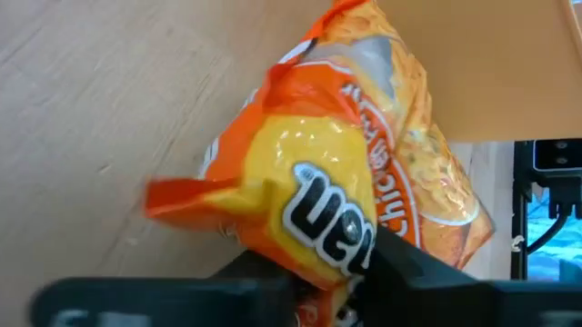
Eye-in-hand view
From the lens, the spot at pixel column 361, row 105 is about 8.0 cm away.
From the lens, the spot at pixel column 350, row 313 is about 7.3 cm away.
From the lens, the spot at pixel column 123, row 142 is about 8.1 cm away.
From the lens, the spot at pixel column 317, row 198 is about 6.3 cm away.
